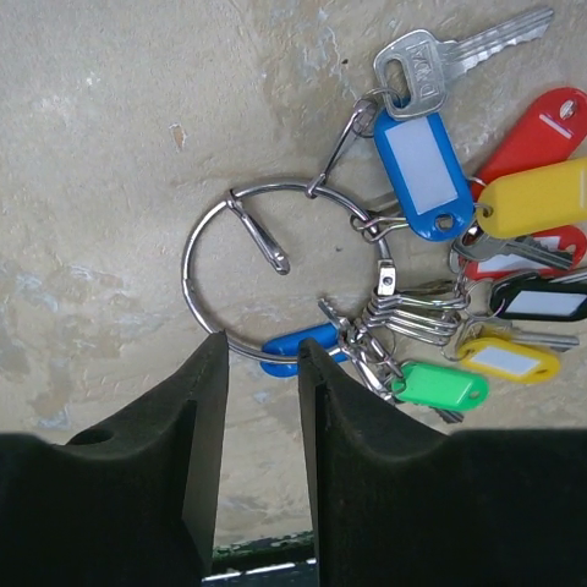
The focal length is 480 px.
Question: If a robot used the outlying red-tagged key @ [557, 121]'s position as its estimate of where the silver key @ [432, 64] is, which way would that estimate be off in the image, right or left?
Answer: right

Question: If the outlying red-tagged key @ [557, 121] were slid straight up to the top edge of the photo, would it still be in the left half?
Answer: no

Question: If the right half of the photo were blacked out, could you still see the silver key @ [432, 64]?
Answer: no

